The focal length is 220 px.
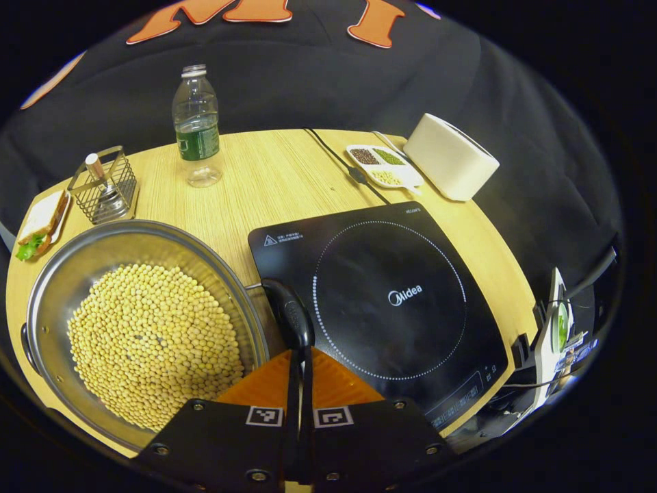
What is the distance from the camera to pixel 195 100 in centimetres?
15.5

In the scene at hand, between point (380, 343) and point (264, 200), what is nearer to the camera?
point (380, 343)

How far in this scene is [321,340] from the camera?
0.468 ft

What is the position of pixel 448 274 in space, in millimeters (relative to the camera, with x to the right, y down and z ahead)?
(132, 33, 212)

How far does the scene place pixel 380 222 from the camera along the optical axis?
22.6 centimetres

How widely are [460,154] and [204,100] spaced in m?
0.41

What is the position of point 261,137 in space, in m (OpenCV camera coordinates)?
(-0.124, -0.249, 0.374)

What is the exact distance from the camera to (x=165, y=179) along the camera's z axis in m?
0.24

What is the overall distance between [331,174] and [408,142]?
0.26 m

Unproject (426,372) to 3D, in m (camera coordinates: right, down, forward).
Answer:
(0.091, 0.119, 0.146)

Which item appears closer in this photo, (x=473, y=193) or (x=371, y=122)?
(x=473, y=193)

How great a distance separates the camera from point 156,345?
0.392 ft

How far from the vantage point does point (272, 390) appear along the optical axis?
0.08 m

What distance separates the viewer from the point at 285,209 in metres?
0.26

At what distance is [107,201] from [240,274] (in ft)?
0.64

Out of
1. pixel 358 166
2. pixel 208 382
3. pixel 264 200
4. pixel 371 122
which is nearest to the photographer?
pixel 208 382

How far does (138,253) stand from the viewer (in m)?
0.15

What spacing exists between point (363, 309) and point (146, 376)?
19.2 cm

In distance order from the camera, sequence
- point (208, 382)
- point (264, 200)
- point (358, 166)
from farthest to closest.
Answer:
1. point (358, 166)
2. point (264, 200)
3. point (208, 382)

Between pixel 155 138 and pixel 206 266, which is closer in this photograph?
pixel 206 266

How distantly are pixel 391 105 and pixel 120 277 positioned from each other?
2.359ft

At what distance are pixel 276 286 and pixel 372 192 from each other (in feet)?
0.81

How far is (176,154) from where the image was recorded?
28.4 centimetres
